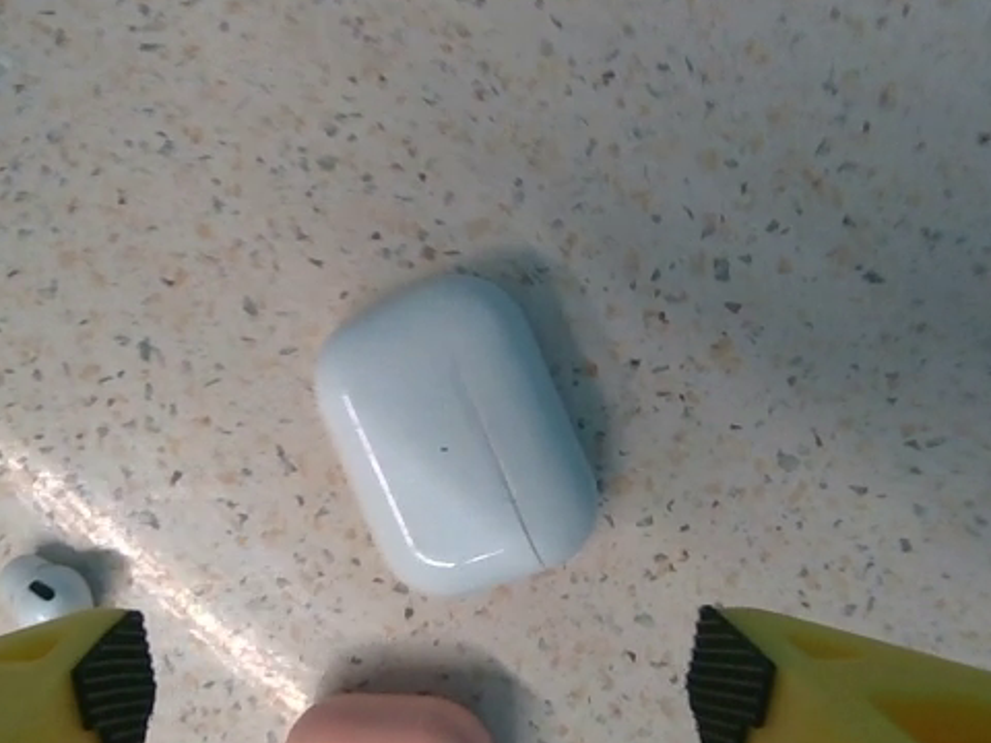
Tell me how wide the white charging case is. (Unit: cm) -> 4.2
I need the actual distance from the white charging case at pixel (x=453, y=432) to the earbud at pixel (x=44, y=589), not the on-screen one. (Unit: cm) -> 9.8
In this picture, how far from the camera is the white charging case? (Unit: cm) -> 15.0
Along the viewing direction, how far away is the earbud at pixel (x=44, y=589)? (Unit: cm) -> 17.4
